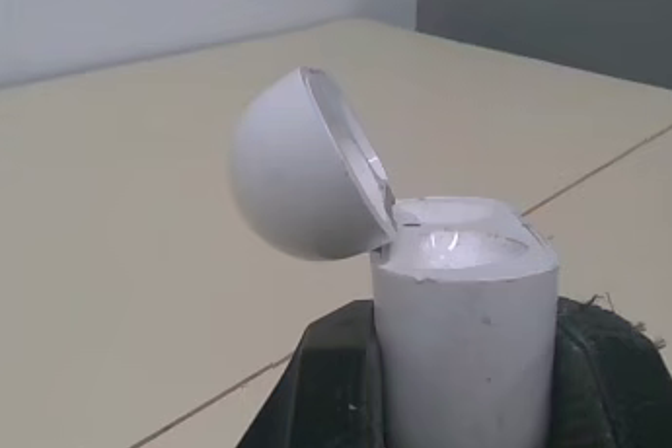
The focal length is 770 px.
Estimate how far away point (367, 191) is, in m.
0.08
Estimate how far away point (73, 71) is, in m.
0.60
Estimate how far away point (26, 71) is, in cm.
56.9
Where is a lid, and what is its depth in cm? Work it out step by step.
Location: (312, 193)
Endpoints: (261, 96), (349, 256)
Size in the image = √((349 - 261)² + (256 - 96)²) = 183 px
Real size ≈ 1.9 cm
Distance from the camera = focal length · real size / size in the image = 770 · 1.9 / 183 = 8.0 cm
